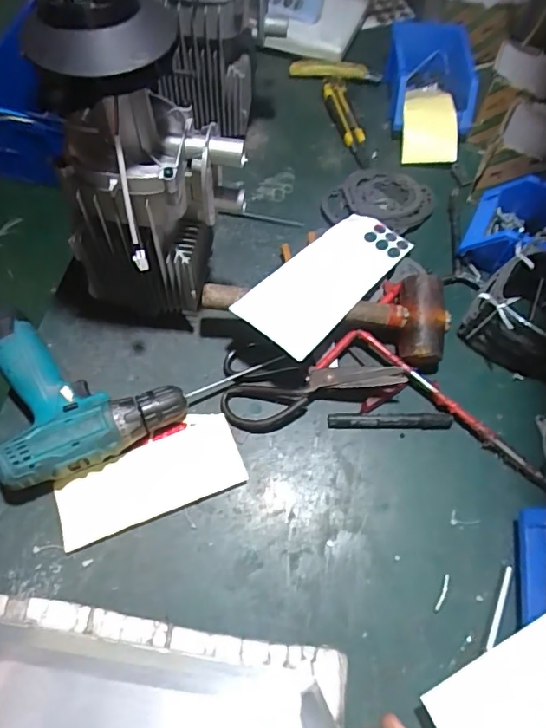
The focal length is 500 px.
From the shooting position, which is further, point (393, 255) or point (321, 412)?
point (393, 255)

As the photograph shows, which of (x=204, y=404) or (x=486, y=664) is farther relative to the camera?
(x=204, y=404)

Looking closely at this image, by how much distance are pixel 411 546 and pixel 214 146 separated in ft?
1.377

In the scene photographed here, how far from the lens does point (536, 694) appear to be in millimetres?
379

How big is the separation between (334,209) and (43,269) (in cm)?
103.9

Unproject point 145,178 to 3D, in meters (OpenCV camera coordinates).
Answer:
(-0.105, -0.153, 0.415)

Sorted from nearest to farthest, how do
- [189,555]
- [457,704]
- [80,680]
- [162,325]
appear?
[80,680]
[457,704]
[189,555]
[162,325]

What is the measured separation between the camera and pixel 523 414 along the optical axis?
568 millimetres

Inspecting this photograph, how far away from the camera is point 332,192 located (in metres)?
0.698

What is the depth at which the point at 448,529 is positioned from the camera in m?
0.510

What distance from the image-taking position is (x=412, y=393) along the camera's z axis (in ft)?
1.880

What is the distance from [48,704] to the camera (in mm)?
274

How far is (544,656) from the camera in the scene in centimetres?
38.6

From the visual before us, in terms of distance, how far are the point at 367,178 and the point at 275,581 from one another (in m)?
0.542

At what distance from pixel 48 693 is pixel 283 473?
0.970ft

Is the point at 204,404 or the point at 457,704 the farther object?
the point at 204,404

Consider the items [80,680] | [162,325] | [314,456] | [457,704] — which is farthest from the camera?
[162,325]

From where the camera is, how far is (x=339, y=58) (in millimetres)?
826

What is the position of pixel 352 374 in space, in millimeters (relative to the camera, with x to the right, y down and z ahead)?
(86, 12, 544)

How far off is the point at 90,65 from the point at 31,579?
0.441 meters

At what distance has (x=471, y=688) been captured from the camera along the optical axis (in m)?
0.397

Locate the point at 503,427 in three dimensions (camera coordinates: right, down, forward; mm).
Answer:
(258, 71, 564)

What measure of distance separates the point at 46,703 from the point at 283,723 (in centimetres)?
12.9
